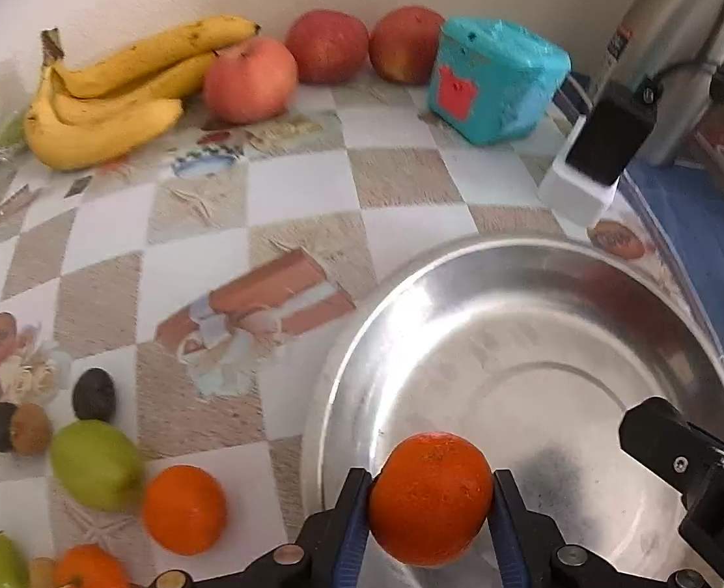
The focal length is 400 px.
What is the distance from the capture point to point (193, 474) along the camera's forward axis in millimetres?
133

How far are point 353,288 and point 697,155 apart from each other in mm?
494

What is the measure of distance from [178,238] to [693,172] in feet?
1.656

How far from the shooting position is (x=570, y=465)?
0.161 meters

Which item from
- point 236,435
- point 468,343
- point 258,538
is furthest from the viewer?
point 468,343

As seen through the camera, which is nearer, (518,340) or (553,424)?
(553,424)

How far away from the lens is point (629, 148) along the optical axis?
19.9 centimetres

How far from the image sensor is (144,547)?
135 millimetres

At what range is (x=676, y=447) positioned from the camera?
0.290ft

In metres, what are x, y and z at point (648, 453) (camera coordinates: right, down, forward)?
(0.095, 0.050, 0.101)

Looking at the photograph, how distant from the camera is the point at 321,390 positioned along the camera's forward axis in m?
0.146

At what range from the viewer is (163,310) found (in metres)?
0.197

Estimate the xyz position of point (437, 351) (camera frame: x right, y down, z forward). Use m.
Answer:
(0.036, 0.027, 0.187)

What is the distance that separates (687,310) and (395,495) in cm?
26.0

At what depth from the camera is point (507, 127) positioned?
270 mm

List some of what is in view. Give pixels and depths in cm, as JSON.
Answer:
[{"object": "steel bowl", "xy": [548, 305], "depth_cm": 20.2}, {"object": "desk", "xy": [301, 189], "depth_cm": 24.4}, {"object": "orange", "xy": [430, 498], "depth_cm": 9.1}]

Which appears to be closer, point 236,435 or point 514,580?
point 514,580

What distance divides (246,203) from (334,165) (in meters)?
0.062
